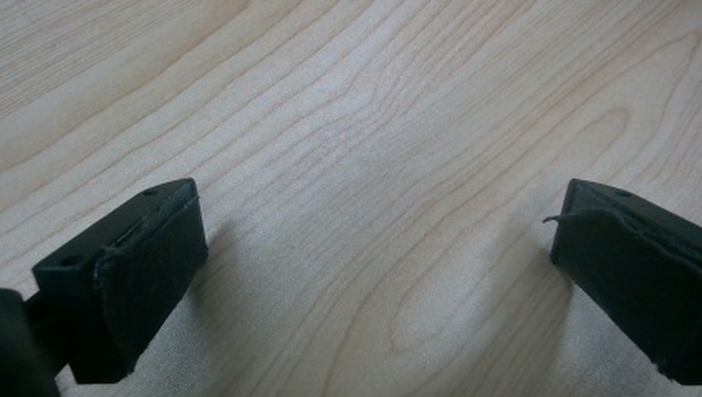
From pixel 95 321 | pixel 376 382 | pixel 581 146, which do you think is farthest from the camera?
pixel 581 146

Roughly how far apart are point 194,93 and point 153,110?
1.5 cm

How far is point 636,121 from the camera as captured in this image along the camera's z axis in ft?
0.395

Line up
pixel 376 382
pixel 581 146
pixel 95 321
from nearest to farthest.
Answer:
pixel 95 321 < pixel 376 382 < pixel 581 146

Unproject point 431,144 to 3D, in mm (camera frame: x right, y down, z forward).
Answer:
(26, -18, 117)

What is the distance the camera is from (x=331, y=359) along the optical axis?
95 mm

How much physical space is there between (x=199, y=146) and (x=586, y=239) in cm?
11.2

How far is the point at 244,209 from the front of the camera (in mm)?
110

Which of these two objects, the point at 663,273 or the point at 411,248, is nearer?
the point at 663,273

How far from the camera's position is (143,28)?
13.8 centimetres

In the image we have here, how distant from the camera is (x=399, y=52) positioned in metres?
0.132

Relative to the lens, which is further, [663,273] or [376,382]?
[376,382]

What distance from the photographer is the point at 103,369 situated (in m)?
0.060

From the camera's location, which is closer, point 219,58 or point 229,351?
point 229,351

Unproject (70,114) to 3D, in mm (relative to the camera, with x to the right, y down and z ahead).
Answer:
(-97, -29, 123)

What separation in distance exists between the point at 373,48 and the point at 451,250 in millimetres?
79

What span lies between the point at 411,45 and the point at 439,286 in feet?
0.289

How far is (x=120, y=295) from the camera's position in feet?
0.194

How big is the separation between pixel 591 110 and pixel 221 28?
13.8 centimetres

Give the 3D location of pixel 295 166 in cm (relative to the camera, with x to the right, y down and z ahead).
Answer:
(-1.8, -1.0, 11.5)

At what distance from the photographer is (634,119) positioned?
0.121 metres

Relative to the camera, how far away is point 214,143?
118 mm

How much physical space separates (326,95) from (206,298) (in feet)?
0.248
